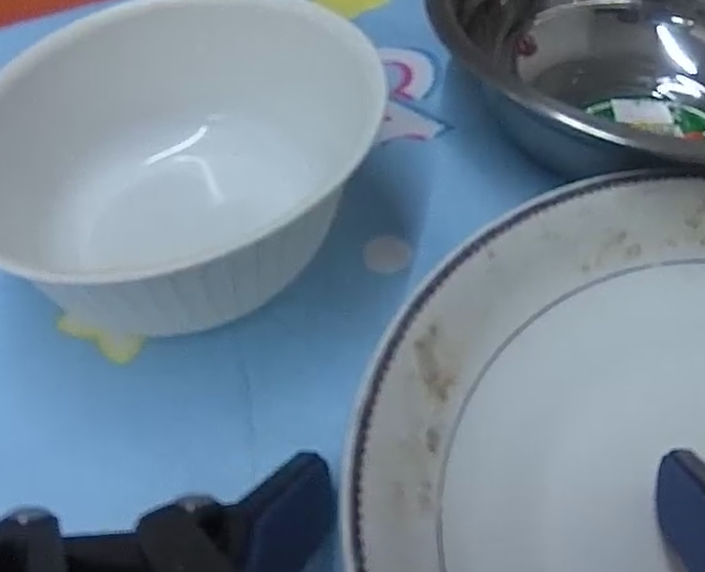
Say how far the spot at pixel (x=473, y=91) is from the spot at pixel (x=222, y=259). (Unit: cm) Approximately 13 centimetres
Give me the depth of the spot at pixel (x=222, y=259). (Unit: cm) Approximately 15 centimetres
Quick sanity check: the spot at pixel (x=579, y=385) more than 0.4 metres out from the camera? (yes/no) No
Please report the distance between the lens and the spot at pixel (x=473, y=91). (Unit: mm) Approximately 246 millimetres
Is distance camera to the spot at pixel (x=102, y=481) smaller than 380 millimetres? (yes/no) Yes
